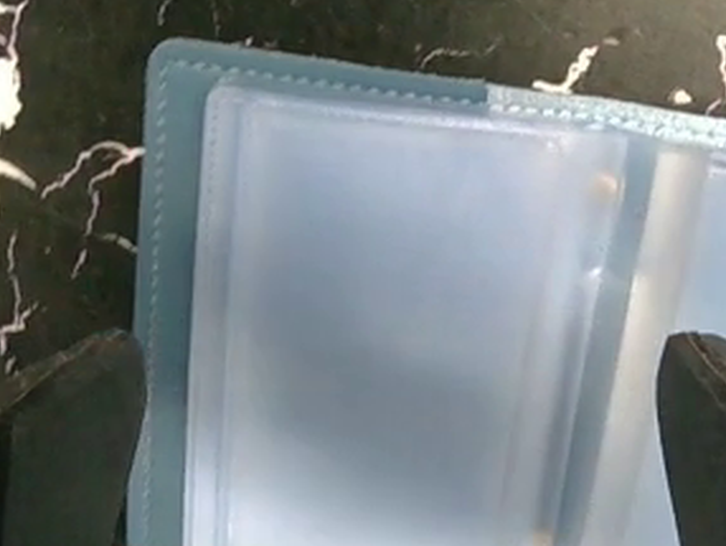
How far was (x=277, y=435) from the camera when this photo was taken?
19.1 centimetres

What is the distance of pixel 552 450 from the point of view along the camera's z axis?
7.29 inches

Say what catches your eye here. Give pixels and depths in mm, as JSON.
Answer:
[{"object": "wallet", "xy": [506, 255], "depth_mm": 172}]

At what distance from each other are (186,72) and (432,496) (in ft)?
0.292

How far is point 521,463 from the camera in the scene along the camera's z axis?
184 mm

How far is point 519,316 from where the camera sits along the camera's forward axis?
0.575 feet

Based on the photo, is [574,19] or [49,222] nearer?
[574,19]

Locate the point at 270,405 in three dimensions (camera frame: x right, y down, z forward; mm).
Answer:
(-17, 25, 190)

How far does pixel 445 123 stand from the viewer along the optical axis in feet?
0.553

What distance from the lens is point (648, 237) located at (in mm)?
171

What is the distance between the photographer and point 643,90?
0.168 meters

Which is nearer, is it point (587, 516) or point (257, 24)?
point (257, 24)

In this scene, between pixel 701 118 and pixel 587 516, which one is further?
pixel 587 516

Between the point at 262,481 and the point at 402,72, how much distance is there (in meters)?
0.082

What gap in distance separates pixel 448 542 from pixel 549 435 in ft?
0.095

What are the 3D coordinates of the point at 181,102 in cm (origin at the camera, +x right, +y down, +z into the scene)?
(-3.1, -3.0, 17.6)

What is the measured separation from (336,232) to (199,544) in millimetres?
70

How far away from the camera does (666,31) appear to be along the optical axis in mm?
164
